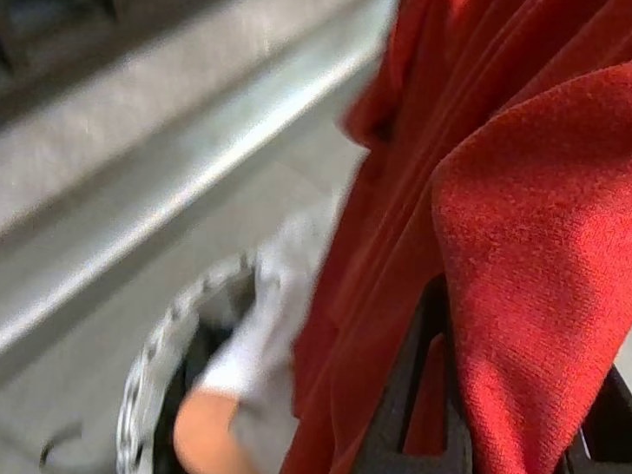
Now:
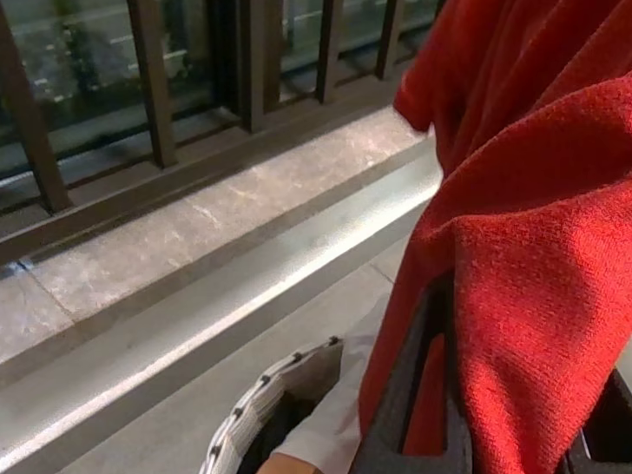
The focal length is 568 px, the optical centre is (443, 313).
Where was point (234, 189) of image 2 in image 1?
[111, 92]
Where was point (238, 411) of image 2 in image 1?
[152, 349]
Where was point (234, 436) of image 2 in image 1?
[151, 375]
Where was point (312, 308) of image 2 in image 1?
[225, 213]
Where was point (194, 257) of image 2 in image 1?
[74, 178]
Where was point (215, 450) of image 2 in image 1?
[132, 393]
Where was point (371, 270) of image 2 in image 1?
[286, 165]
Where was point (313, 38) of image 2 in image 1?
out of view
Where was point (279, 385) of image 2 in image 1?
[194, 319]
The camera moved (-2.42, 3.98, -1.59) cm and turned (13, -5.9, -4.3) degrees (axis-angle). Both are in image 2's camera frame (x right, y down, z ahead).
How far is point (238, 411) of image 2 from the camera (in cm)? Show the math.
Same point in image 1: (152, 349)
Lens distortion: small
Without the rotation = (152, 349) rotated by (-13, 5.9, 4.3) degrees = (207, 458)
Disparity in y = 458 - 411 = 47 px
Pixels from centre = 458 - 313 = 145 px
Depth = (focal length * move down - pixels from centre * move ahead) / disparity = (568 * 3.98 - 145 * (-1.59)) / 47 = (2260.64 - (-230.55)) / 47 = 2491.19 / 47 = 53.0 cm
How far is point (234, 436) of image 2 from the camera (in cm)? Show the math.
Same point in image 1: (151, 375)
Lens distortion: small
Without the rotation = (151, 375) rotated by (-13, 5.9, 4.3) degrees = (201, 484)
Disparity in y = 484 - 436 = 48 px
Pixels from centre = 484 - 313 = 171 px
Depth = (focal length * move down - pixels from centre * move ahead) / disparity = (568 * 3.98 - 171 * (-1.59)) / 48 = (2260.64 - (-271.89)) / 48 = 2532.53 / 48 = 52.8 cm
